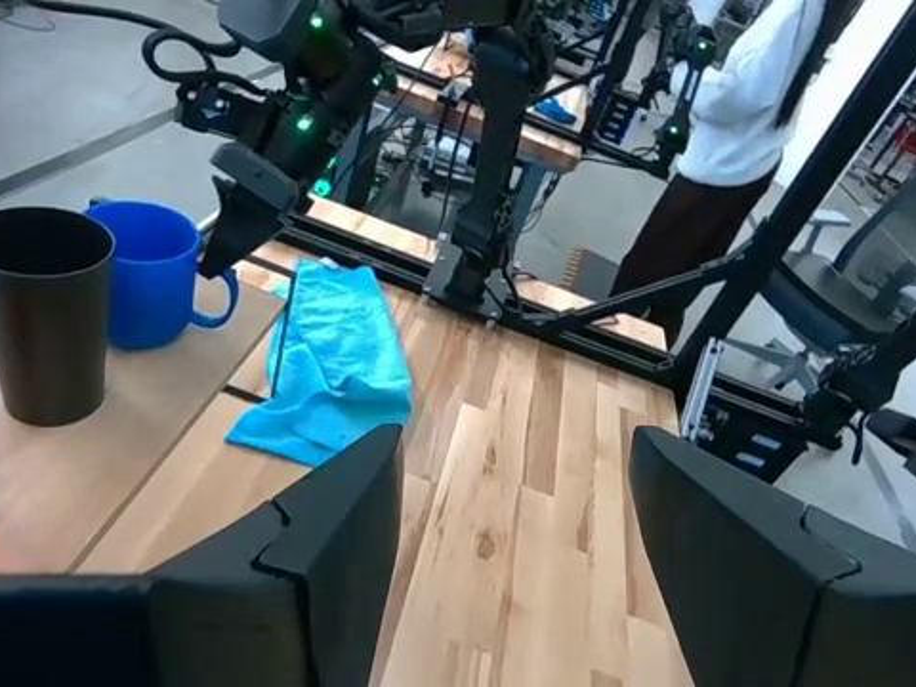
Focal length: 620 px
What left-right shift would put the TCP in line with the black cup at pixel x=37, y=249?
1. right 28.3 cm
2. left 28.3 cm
2
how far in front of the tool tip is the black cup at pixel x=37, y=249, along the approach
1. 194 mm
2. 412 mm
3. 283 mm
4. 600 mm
3
